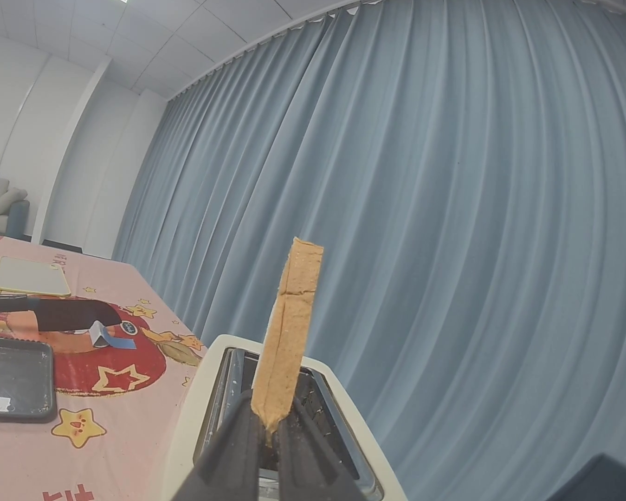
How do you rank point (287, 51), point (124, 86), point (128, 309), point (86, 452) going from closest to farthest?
point (86, 452) → point (128, 309) → point (287, 51) → point (124, 86)

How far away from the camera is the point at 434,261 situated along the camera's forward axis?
0.753m

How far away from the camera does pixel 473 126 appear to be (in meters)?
0.769

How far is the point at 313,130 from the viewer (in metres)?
1.153

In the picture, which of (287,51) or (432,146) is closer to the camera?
(432,146)

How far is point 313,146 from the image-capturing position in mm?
1139

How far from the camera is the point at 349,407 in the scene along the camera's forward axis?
6.91 inches

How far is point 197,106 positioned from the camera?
7.441 ft

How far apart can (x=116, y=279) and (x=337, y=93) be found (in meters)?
1.332

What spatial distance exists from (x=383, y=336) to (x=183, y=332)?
2.035 feet

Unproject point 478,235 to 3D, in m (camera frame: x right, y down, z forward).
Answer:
(0.521, -0.054, 0.695)

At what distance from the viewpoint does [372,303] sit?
0.820 metres

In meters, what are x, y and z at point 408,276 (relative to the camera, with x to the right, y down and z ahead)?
(0.318, 0.081, 0.784)

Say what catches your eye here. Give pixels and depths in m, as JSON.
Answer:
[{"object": "toaster", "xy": [189, 445], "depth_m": 0.081}, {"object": "bread", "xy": [289, 328], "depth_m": 0.083}]

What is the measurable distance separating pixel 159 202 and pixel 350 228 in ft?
6.973

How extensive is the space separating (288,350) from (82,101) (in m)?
3.983

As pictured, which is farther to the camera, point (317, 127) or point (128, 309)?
point (317, 127)

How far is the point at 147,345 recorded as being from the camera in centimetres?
37.6
